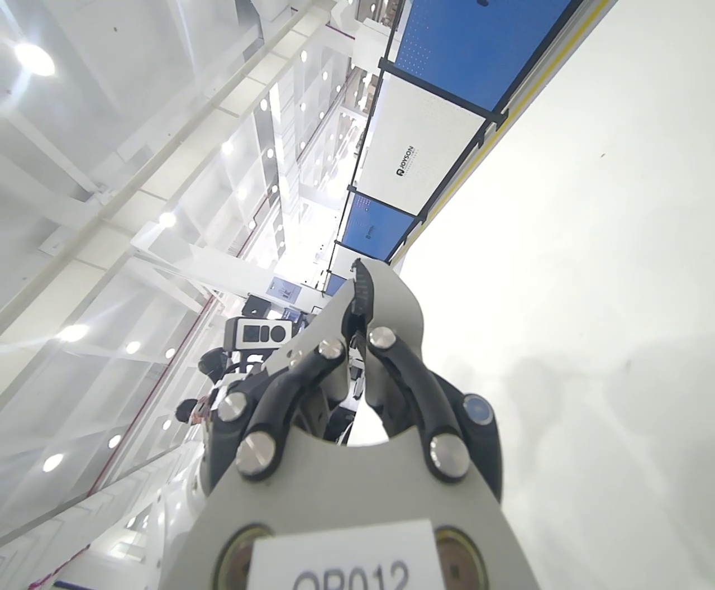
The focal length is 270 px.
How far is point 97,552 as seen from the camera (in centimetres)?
484.2

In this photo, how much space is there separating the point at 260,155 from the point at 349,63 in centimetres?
387.1

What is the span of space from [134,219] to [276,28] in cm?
540.6

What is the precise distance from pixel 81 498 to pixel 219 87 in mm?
9109

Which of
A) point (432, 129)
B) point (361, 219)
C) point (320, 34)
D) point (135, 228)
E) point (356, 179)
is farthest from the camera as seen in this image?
point (320, 34)

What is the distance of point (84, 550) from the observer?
15.794 feet

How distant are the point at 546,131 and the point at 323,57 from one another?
361.20 inches

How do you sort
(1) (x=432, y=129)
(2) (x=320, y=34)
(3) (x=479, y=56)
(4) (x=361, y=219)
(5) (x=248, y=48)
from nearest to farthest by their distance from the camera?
(3) (x=479, y=56)
(1) (x=432, y=129)
(4) (x=361, y=219)
(5) (x=248, y=48)
(2) (x=320, y=34)

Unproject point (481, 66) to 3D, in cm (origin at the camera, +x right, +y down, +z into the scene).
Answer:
(89.5, -160.5, 187.3)

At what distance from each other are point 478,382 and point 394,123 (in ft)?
8.816

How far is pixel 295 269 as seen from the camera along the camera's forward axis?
7.055m

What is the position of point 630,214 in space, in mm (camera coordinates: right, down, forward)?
(183, -46, 172)

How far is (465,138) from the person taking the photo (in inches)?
91.74

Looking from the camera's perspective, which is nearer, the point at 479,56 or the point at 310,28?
the point at 479,56

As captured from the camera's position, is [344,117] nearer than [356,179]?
No

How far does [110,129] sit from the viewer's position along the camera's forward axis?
390.3 centimetres

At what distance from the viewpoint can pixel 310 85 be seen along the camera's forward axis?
7.003m

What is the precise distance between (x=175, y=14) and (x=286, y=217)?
414.4 cm

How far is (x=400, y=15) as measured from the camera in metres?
1.765

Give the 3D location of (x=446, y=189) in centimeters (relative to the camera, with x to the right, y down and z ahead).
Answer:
(95.0, -104.0, 281.7)

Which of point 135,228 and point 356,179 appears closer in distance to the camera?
point 356,179

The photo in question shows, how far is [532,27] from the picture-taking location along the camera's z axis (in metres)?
1.640

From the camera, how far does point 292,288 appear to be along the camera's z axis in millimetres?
5769
